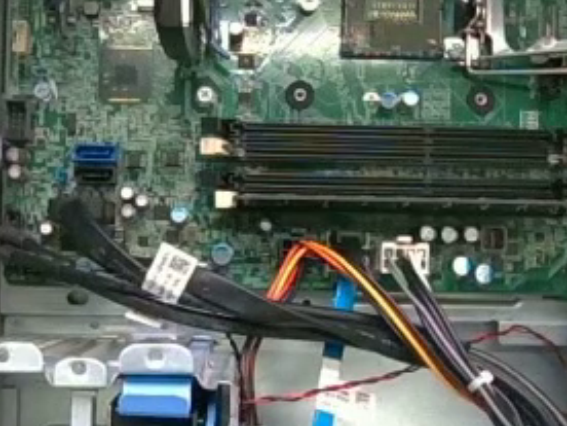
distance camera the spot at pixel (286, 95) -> The range from the camera to the spot at pixel (286, 95) is 13 inches.
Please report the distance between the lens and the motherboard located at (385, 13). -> From the lens, the motherboard located at (385, 13) is about 14 inches away.
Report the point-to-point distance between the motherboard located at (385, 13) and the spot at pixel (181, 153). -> As the crow flies, the motherboard located at (385, 13) to the spot at pixel (181, 153) is 4 inches.
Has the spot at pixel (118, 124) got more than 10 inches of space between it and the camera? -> Yes
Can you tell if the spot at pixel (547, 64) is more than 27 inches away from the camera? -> No
